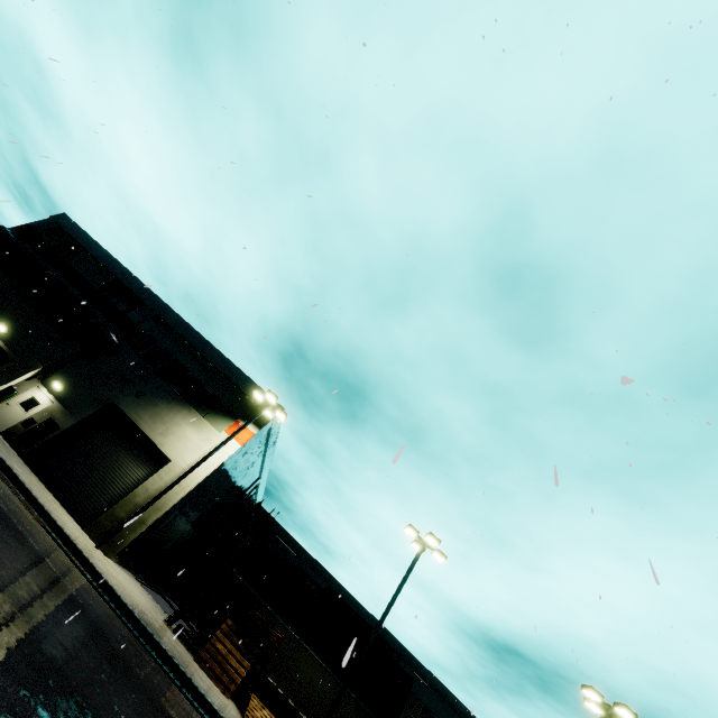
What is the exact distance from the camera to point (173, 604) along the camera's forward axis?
98.5 ft

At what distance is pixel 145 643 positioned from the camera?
10.1 meters

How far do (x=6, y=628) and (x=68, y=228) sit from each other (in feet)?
100

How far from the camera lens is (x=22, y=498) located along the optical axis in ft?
36.6

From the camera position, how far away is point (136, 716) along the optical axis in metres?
5.78

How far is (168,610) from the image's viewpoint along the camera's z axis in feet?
78.1

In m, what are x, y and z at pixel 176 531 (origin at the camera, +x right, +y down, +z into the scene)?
(-11.14, 10.52, 21.94)

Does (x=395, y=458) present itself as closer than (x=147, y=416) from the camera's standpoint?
Yes

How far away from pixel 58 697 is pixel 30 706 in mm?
773

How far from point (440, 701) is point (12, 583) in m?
42.5

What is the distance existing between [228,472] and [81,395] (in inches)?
364

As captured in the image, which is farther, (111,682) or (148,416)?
(148,416)

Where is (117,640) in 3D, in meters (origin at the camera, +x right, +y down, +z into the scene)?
(-5.58, 6.49, 8.29)

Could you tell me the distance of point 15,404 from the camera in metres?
18.8

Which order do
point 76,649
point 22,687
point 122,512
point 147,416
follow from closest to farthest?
point 22,687, point 76,649, point 122,512, point 147,416

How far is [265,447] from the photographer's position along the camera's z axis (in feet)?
84.1

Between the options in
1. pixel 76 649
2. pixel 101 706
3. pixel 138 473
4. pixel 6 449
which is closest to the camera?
pixel 101 706

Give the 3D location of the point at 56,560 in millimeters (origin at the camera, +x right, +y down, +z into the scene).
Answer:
(-7744, 5158, 9195)

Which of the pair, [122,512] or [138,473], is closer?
[122,512]

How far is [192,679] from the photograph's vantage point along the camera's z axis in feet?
33.7

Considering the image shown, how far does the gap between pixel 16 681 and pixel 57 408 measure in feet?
65.3

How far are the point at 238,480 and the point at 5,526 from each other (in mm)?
19107

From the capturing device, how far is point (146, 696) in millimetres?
6977
